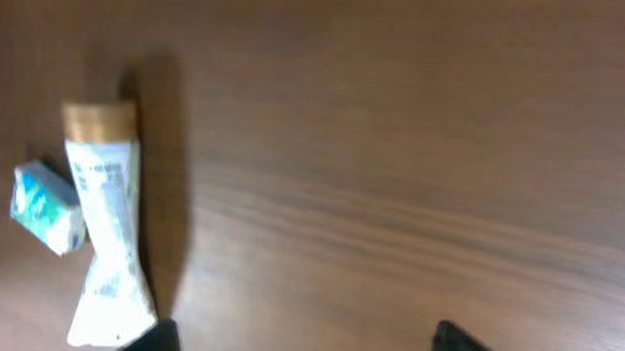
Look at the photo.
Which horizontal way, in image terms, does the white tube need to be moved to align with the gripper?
Right

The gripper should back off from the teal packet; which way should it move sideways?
Right

